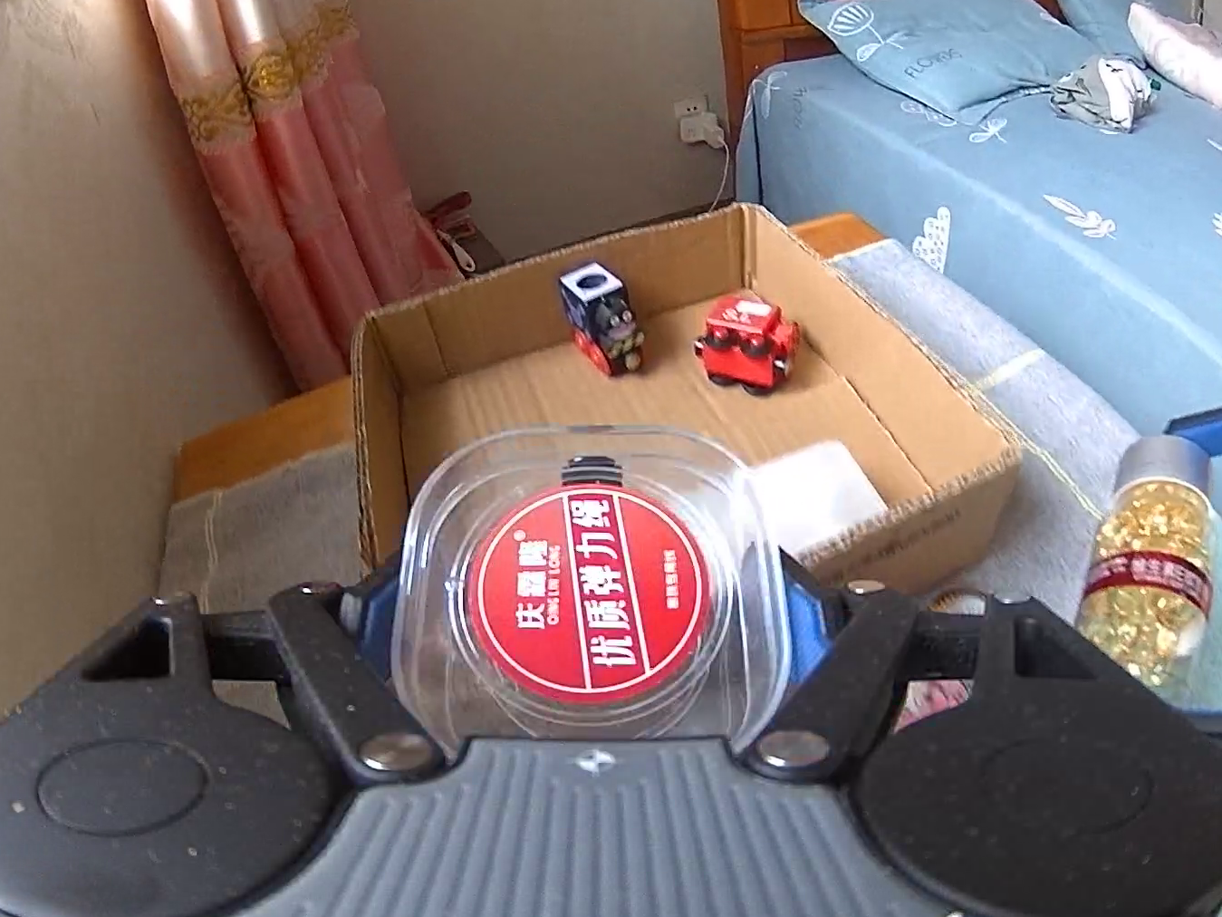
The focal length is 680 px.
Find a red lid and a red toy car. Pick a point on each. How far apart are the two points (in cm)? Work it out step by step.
Red lid: pixel (590, 587), depth ~ 11.5 cm
Red toy car: pixel (750, 346), depth ~ 34.4 cm
Gap across the image ~ 10.0 cm
Depth gap = 34.4 - 11.5 = 22.9 cm
Straight-line distance = sqrt(gap across the image**2 + depth gap**2) = sqrt(10.0**2 + 22.9**2) = 25.0 cm
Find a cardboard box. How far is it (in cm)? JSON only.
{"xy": [478, 359], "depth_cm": 41.0}
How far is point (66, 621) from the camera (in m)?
0.236
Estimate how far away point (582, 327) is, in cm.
38.3
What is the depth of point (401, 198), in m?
1.003
